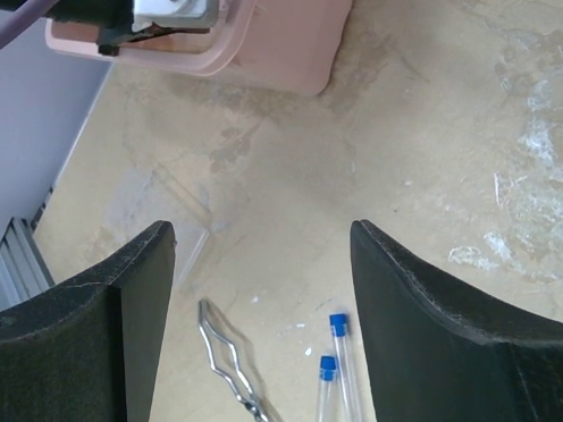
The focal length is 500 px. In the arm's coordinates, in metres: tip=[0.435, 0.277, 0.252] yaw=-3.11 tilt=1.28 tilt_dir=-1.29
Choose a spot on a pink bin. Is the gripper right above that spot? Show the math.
Pink bin: pixel (269, 50)
Where the gripper would land: (493, 279)
Offset right in the picture ≈ -0.103 m
Offset up in the picture ≈ 0.162 m
Picture right, in the arm's axes = (cos(yaw), sin(yaw)) = (cos(-3.11), sin(-3.11)) = (-1.000, -0.032)
Picture up, in the arm's axes = (-sin(yaw), cos(yaw)) = (0.032, -1.000)
Move = offset right × picture right + offset up × picture up = -0.103 × (-1.000, -0.032) + 0.162 × (0.032, -1.000) = (0.108, -0.159) m
Goal = tip + move = (0.435, 0.277) + (0.108, -0.159) = (0.543, 0.118) m
Length of the move = √(0.108² + (-0.159)²) = 0.192 m
Lined up (within 0.02 m)? 0.192 ≥ 0.02, so no
